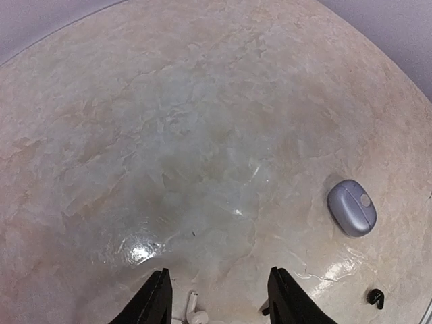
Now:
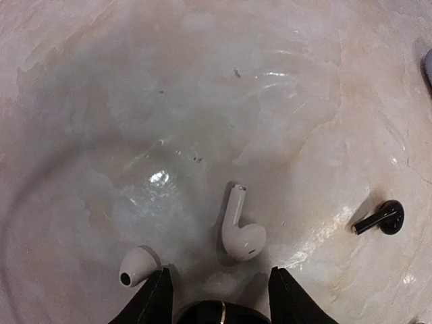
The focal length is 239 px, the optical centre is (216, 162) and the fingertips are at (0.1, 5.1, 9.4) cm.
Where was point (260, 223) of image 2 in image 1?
[206, 310]
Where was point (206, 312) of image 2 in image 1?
out of view
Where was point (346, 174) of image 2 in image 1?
[257, 283]
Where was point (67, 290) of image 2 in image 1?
out of view
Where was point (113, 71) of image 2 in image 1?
[125, 228]
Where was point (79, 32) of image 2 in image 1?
[102, 197]
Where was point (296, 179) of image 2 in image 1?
[226, 288]
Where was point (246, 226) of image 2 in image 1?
[198, 311]
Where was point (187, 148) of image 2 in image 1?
[168, 274]
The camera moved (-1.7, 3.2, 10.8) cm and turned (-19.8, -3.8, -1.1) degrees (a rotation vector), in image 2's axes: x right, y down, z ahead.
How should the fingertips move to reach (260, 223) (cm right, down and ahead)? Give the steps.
Match in image 1: (206, 310)
Lens distortion: too large to triangulate
Depth ≈ 10.3 cm
Right of the camera = (x − centre x) × depth ÷ focal length = (260 − 216) × 10.3 ÷ 239 = 1.9 cm
Down from the camera = (y − centre y) × depth ÷ focal length = (223 − 162) × 10.3 ÷ 239 = 2.6 cm
From the fingertips = (right, down, depth) − fingertips = (1.9, 2.6, 10.3) − (0.1, 5.1, 9.4) = (1.8, -2.5, 0.9) cm
Would the fingertips close on that exact spot? no
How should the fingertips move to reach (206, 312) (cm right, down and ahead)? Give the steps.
Match in image 1: out of view, so can't triangulate
Depth ≈ 8.7 cm
Right of the camera ≈ -0.4 cm
Down from the camera ≈ 6.3 cm
From the fingertips = (right, down, depth) − fingertips = (-0.4, 6.3, 8.7) − (0.1, 5.1, 9.4) = (-0.5, 1.2, -0.7) cm
Would the fingertips close on that exact spot? yes
